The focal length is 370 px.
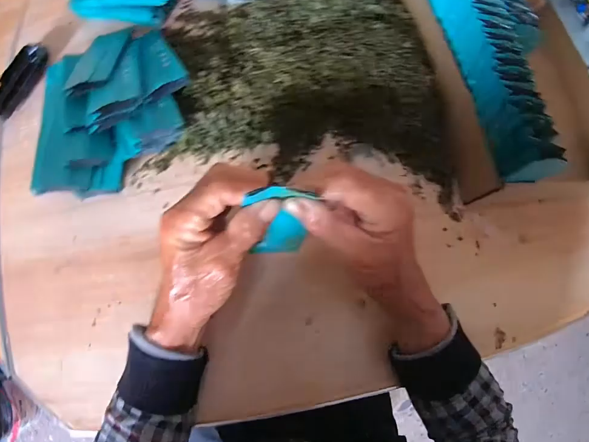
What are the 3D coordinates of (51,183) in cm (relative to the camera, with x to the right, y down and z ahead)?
(-24.5, -4.4, 31.9)

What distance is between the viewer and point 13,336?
320 millimetres

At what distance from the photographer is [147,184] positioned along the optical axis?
14.71 inches

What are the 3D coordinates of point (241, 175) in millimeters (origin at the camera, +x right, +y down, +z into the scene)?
(-39, -34, 273)

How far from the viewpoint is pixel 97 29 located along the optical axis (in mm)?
403

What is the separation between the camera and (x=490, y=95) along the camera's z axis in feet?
1.055

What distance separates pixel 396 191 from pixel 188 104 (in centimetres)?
23.6

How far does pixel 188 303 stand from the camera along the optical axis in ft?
0.886

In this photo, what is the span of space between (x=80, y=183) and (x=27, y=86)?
19.1cm

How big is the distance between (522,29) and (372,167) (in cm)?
24.7

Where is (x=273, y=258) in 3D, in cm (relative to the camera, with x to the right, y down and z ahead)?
(-2.2, 4.0, 39.0)

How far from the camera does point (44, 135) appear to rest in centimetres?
33.1

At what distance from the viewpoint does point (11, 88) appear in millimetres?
358

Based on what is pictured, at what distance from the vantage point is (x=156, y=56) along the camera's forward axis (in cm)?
37.3

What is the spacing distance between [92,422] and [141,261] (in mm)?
188

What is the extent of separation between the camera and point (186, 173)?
38.1cm
